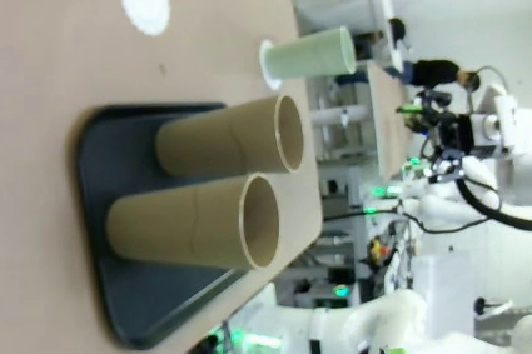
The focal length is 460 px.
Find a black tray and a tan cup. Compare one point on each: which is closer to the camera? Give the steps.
Black tray: at (150, 298), depth ≈ 50.5 cm
Tan cup: at (255, 135), depth ≈ 45.1 cm
Comparison: 45.1 < 50.5
Closer to the camera: tan cup
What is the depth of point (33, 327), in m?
0.36
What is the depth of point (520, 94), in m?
3.98
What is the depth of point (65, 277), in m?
0.40
